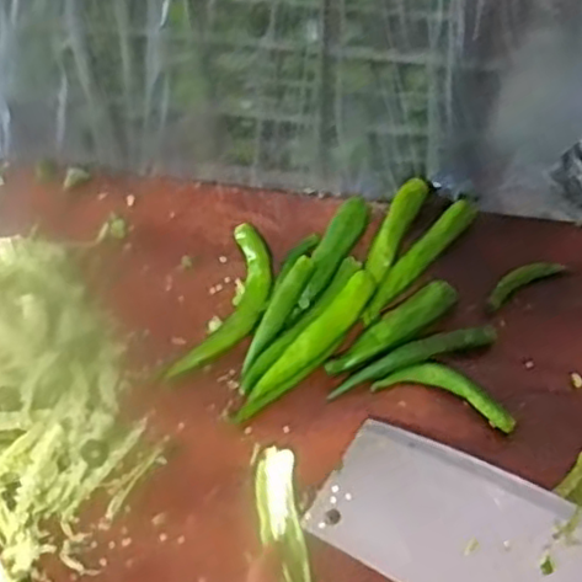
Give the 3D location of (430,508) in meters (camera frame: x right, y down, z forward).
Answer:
(0.085, 0.133, 0.489)

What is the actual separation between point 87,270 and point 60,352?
74 mm

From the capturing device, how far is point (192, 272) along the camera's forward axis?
622 millimetres

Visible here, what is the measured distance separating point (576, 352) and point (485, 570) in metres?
0.205

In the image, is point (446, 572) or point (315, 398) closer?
point (446, 572)

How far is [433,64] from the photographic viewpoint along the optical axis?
0.522 metres

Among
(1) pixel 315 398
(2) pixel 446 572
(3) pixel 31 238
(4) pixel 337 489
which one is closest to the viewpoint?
(2) pixel 446 572

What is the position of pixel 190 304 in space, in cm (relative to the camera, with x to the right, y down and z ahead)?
(-7.7, 1.0, 60.8)

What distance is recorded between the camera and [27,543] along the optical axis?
521mm

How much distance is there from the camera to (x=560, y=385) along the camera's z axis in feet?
1.893

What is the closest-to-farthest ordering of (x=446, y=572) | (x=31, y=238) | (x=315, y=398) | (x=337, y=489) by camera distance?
(x=446, y=572) < (x=337, y=489) < (x=315, y=398) < (x=31, y=238)

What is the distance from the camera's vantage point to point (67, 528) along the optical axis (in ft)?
1.741

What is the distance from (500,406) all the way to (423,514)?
11.1 cm

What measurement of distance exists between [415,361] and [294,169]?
0.611 ft

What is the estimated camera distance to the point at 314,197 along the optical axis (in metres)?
0.654

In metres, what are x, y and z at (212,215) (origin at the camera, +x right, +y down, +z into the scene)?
(-0.064, -0.061, 0.652)

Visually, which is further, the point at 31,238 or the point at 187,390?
the point at 31,238

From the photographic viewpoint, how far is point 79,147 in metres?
0.661

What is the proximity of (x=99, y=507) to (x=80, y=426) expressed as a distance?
5.6cm

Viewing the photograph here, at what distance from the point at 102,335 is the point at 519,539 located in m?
0.318

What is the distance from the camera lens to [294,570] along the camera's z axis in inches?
20.05

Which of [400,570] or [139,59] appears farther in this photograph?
[139,59]

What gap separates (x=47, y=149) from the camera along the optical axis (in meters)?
0.674
